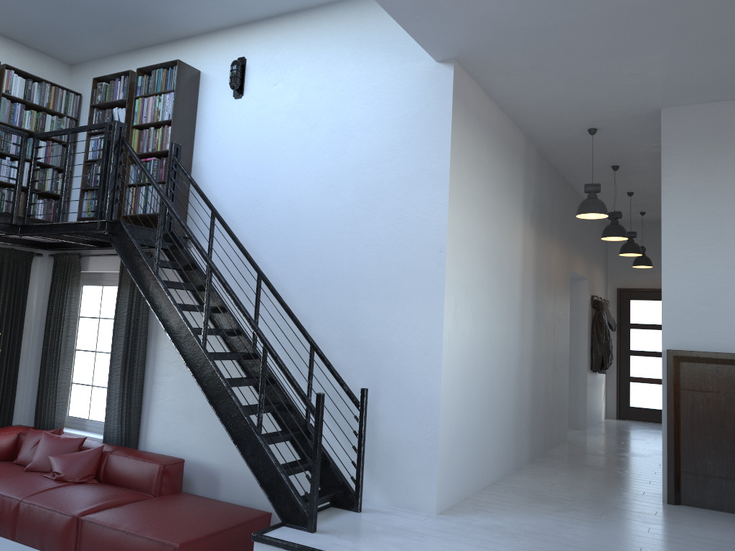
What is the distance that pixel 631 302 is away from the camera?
35.3ft

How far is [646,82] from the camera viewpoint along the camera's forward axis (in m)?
5.03

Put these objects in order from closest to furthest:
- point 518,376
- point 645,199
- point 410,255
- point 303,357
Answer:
1. point 410,255
2. point 303,357
3. point 518,376
4. point 645,199

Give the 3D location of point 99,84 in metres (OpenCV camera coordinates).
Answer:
(-2.70, -1.67, 6.42)

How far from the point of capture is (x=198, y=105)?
6.07 meters

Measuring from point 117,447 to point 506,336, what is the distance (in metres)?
3.63

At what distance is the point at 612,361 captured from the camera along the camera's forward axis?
9.87m

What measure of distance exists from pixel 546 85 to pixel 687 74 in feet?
3.41

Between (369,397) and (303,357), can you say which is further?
(303,357)

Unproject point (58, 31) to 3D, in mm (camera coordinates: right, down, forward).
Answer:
(-3054, -2163, 6286)

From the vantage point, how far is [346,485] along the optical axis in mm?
4420

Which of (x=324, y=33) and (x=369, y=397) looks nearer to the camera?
(x=369, y=397)

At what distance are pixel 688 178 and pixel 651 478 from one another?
2.83m

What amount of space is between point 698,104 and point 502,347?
2.68 metres

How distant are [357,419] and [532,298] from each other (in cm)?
295

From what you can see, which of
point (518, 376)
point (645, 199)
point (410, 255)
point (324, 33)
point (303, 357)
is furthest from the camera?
point (645, 199)

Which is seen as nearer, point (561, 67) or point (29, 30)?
point (561, 67)

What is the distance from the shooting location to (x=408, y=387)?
462cm

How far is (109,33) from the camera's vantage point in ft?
20.6

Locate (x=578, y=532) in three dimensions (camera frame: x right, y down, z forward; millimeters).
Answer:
(1383, 1856, 4174)

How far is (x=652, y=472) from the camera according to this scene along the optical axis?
20.7ft

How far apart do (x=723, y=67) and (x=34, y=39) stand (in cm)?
634

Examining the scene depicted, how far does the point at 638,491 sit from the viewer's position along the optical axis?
214 inches
